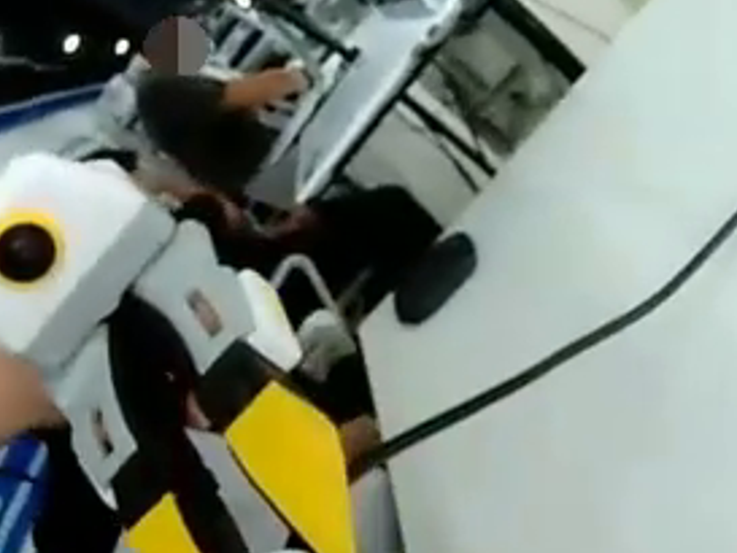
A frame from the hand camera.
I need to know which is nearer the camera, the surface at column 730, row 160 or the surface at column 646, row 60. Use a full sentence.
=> For the surface at column 730, row 160 versus the surface at column 646, row 60, closer to the camera is the surface at column 730, row 160.
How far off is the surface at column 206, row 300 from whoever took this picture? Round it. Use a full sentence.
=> The surface at column 206, row 300 sits 0.17 meters from the camera.
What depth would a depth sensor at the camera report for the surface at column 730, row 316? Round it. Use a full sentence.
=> The image puts the surface at column 730, row 316 at a depth of 0.26 meters.
